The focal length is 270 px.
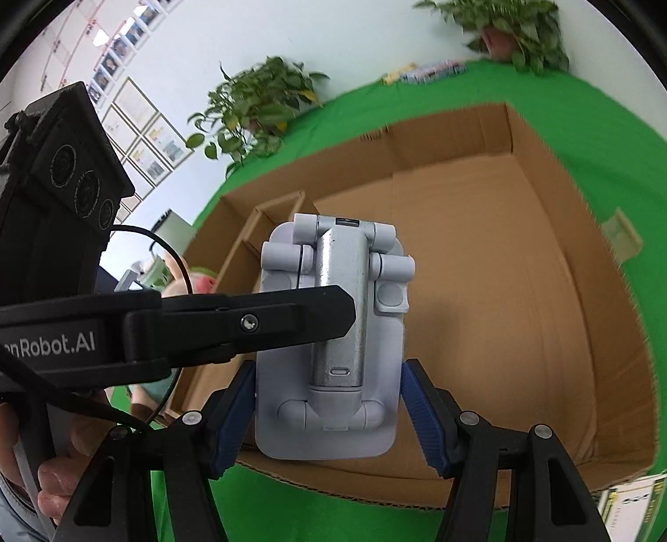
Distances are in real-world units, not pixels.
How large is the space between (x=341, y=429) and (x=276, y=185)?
14.12 inches

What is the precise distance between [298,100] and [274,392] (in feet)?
3.499

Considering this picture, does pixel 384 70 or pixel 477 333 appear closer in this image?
pixel 477 333

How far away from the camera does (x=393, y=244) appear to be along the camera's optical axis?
0.121 metres

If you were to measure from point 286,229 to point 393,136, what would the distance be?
245 millimetres

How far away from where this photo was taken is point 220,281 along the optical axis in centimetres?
27.0

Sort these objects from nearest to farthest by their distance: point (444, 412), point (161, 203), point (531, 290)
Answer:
point (444, 412) → point (531, 290) → point (161, 203)

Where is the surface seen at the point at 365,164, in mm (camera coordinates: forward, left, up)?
(338, -42, 141)

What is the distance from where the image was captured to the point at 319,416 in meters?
0.094

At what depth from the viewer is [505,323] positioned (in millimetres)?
167

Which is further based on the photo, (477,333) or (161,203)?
(161,203)

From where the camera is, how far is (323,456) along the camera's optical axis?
9.4 cm

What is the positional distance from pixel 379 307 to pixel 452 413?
0.185 ft

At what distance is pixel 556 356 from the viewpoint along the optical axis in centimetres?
13.1

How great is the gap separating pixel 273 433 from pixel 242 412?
0.020m

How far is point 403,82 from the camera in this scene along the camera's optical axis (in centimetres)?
69.0

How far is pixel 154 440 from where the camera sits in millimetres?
58

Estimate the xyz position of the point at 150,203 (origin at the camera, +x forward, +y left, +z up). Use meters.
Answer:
(1.593, 1.315, 0.521)

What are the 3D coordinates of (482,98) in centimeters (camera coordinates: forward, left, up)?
(41.9, -30.9, 36.9)

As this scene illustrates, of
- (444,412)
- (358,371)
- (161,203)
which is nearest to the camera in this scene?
(444,412)

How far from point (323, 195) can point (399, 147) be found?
0.435 feet

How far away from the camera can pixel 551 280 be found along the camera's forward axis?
0.535ft

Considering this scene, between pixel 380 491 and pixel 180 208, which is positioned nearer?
pixel 380 491
